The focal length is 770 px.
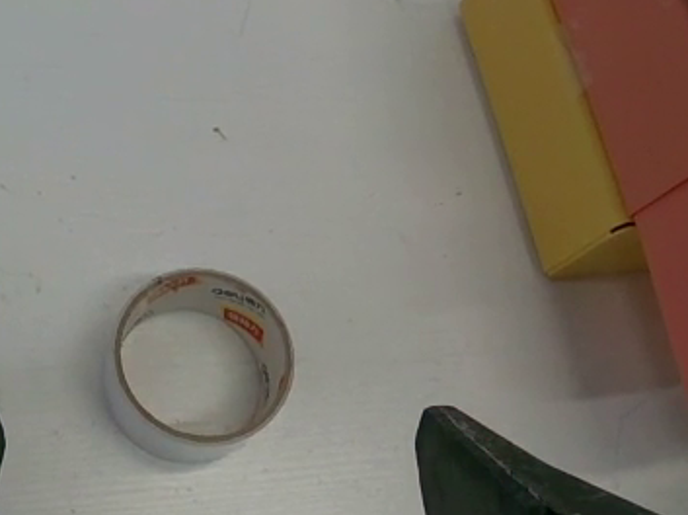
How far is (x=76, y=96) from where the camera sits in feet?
1.384

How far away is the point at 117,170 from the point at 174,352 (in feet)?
0.352

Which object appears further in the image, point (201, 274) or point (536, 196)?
point (536, 196)

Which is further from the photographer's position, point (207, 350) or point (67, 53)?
point (67, 53)

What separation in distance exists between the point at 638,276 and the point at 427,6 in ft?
0.739

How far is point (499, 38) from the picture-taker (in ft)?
1.662

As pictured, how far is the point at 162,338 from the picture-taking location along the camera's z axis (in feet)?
1.249

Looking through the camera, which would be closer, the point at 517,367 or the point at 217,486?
the point at 217,486

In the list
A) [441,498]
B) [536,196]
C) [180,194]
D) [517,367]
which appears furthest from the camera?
[536,196]

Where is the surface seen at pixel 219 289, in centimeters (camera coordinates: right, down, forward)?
(-6.1, 1.6, 36.7)

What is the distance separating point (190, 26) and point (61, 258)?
17.4cm

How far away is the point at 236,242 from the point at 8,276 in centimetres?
12.2

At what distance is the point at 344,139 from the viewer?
1.559 ft

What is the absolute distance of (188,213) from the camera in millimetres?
416

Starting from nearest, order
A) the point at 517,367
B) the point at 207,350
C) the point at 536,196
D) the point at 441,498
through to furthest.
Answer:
1. the point at 441,498
2. the point at 207,350
3. the point at 517,367
4. the point at 536,196

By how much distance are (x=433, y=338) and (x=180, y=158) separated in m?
0.174

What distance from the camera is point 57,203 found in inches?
15.36

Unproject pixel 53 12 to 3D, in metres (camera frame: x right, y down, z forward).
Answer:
(-0.169, -0.142, 0.439)

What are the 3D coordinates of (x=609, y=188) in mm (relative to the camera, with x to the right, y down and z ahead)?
(136, -35, 427)

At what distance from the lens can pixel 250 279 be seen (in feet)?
1.354

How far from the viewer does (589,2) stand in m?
0.436

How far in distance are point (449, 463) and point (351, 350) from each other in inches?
11.36

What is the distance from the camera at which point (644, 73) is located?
404mm
